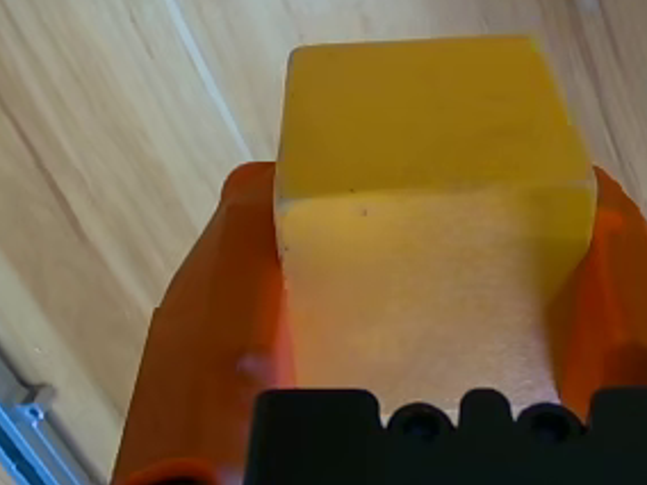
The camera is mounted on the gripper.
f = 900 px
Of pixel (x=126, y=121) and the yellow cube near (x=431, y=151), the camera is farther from pixel (x=126, y=121).
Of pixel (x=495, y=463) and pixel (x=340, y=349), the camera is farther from pixel (x=340, y=349).
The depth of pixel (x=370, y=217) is 4.6 inches.
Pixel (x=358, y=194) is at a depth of 4.5 inches.
